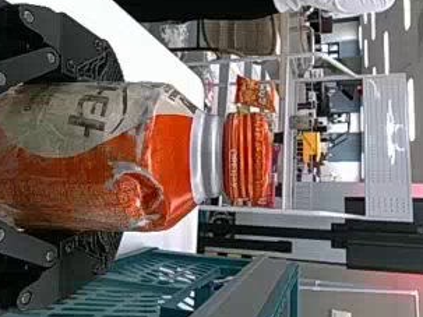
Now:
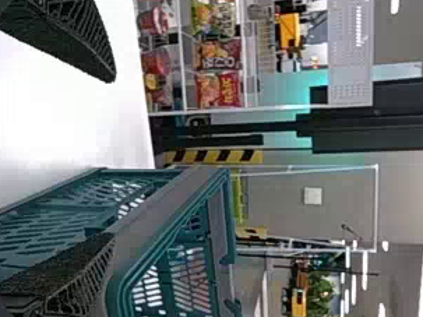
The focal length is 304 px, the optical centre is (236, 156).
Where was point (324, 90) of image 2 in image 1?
[361, 201]
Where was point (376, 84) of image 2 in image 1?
[415, 201]
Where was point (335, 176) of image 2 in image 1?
[368, 300]
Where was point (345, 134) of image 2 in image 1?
[385, 250]
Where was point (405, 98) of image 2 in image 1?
out of view
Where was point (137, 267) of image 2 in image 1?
out of view
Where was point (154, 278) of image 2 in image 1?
out of view
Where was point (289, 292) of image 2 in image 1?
out of view
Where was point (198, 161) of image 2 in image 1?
hidden
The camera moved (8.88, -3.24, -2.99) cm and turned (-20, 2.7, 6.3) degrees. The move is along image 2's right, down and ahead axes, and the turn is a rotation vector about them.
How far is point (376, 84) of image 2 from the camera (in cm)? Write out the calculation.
In image 1: (415, 201)
Lens distortion: small
Corrected for the turn = (415, 201) rotated by (20, -2.7, -6.3) degrees = (398, 75)
Shift in x = 398 − 376 = 22 px
Pixels from centre = 398 − 236 = 162 px
Depth = (focal length × move right − pixels from centre × move ahead) / shift = (304 × 8.88 − 162 × (-2.99)) / 22 = (2699.52 − (-484.38)) / 22 = 3183.9 / 22 = 144.7 cm
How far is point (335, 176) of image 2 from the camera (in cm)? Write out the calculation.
In image 1: (368, 300)
Lens distortion: small
Corrected for the turn = (368, 300) rotated by (20, -2.7, -6.3) degrees = (349, 171)
Shift in x = 349 − 335 = 14 px
Pixels from centre = 349 − 236 = 113 px
Depth = (focal length × move right − pixels from centre × move ahead) / shift = (304 × 8.88 − 113 × (-2.99)) / 14 = (2699.52 − (-337.87)) / 14 = 3037.39 / 14 = 217.0 cm
